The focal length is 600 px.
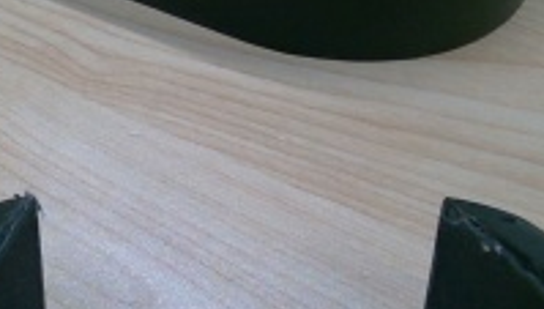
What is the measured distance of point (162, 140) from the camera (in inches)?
6.36

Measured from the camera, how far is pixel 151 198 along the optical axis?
148mm

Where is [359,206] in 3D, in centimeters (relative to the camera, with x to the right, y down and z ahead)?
(2.2, 1.3, 15.4)

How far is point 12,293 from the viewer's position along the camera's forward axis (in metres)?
0.08

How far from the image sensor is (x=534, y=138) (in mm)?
179

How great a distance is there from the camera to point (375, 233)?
14.9 cm

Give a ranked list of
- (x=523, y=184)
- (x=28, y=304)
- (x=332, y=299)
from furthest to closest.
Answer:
(x=523, y=184), (x=332, y=299), (x=28, y=304)

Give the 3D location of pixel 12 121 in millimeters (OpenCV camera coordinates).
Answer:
(-73, -10, 161)

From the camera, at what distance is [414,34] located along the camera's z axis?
19.1cm

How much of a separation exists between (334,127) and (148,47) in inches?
2.51

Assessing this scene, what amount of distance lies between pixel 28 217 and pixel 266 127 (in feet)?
0.29

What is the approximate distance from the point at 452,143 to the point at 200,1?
8.7cm

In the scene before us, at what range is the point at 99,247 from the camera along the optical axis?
136 mm

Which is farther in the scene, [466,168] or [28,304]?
[466,168]

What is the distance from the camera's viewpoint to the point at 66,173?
5.91 inches

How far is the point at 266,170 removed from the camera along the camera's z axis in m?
0.16

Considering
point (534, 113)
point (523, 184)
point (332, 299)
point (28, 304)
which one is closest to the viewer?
point (28, 304)

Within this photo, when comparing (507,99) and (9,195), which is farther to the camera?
(507,99)

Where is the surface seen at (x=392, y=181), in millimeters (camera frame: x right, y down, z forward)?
(31, 8, 161)

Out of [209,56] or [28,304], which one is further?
[209,56]

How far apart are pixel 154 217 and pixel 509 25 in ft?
0.46

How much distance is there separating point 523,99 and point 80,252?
0.448 feet

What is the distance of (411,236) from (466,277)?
2.21 inches
